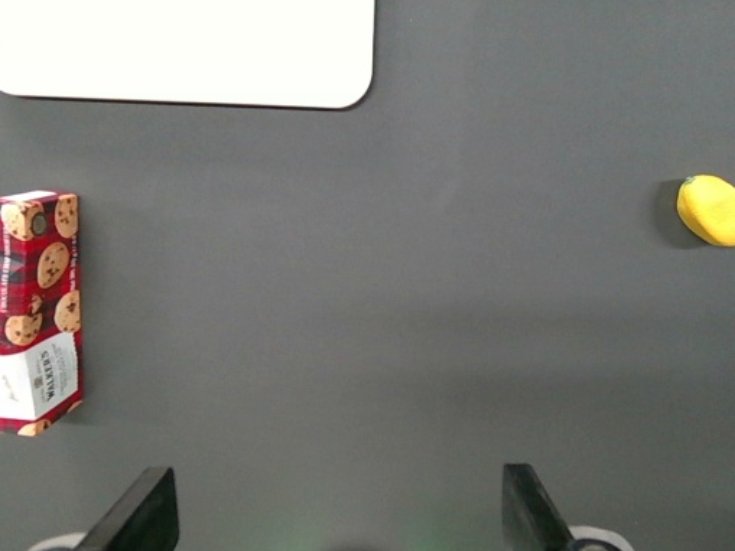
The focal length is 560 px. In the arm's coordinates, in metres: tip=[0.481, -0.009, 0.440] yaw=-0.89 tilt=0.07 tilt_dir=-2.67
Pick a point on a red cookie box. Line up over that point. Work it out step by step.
Red cookie box: pixel (31, 227)
Spot straight below the gripper: (367, 248)
Offset right in the picture ≈ -0.281 m
Offset up in the picture ≈ 0.032 m
Picture right, in the arm's axes = (cos(yaw), sin(yaw)) = (cos(-0.89), sin(-0.89)) = (0.629, -0.777)
Picture up, in the arm's axes = (-sin(yaw), cos(yaw)) = (0.777, 0.629)
Move = offset right * picture right + offset up * picture up = -0.281 * (0.629, -0.777) + 0.032 * (0.777, 0.629) = (-0.152, 0.238) m
Target = tip + move = (0.481, -0.009) + (-0.152, 0.238) = (0.329, 0.229) m
Length of the move = sqrt((-0.152)^2 + 0.238^2) = 0.282 m
Lined up already (within 0.02 m)? 0.282 >= 0.02, so no
